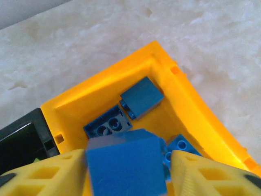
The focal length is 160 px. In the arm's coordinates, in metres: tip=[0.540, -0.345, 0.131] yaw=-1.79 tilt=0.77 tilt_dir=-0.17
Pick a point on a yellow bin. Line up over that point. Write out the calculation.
Yellow bin: at (191, 110)
Going straight down, the gripper lands at: (128, 158)
Offset right in the picture: about 0.053 m
Offset up in the picture: about 0.037 m
Picture right, in the arm's axes = (cos(yaw), sin(yaw)) = (cos(-1.79), sin(-1.79)) = (-0.217, -0.976)
Picture up, in the arm's axes = (-sin(yaw), cos(yaw)) = (0.976, -0.217)
Move = offset right * picture right + offset up * picture up = 0.053 * (-0.217, -0.976) + 0.037 * (0.976, -0.217) = (0.025, -0.060) m
Goal = tip + move = (0.540, -0.345) + (0.025, -0.060) = (0.565, -0.405) m
Distance to move = sqrt(0.025^2 + (-0.060)^2) = 0.065 m
Lined up before the move (within 0.02 m)? 0.065 >= 0.02, so no
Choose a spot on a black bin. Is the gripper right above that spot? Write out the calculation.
Black bin: at (21, 140)
Going straight down, the gripper lands at: (128, 158)
Offset right in the picture: about -0.105 m
Offset up in the picture: about 0.012 m
Picture right, in the arm's axes = (cos(yaw), sin(yaw)) = (cos(-1.79), sin(-1.79)) = (-0.217, -0.976)
Picture up, in the arm's axes = (-sin(yaw), cos(yaw)) = (0.976, -0.217)
Move = offset right * picture right + offset up * picture up = -0.105 * (-0.217, -0.976) + 0.012 * (0.976, -0.217) = (0.034, 0.100) m
Goal = tip + move = (0.540, -0.345) + (0.034, 0.100) = (0.574, -0.245) m
Distance to move = sqrt(0.034^2 + 0.100^2) = 0.106 m
Lined up (within 0.02 m)? 0.106 >= 0.02, so no
